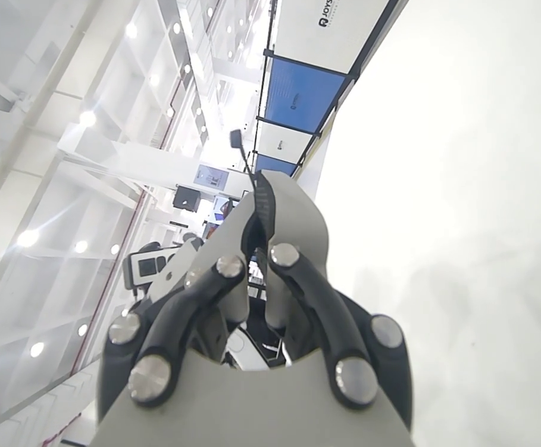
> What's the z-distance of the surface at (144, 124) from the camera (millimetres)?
Roughly 6554 millimetres
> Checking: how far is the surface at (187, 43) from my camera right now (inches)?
Roughly 259.5 inches
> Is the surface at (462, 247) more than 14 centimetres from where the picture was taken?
Yes
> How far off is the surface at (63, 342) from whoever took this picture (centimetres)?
Roughly 668.8 centimetres
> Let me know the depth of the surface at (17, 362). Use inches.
Roughly 219.1 inches
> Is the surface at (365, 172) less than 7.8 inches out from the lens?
No
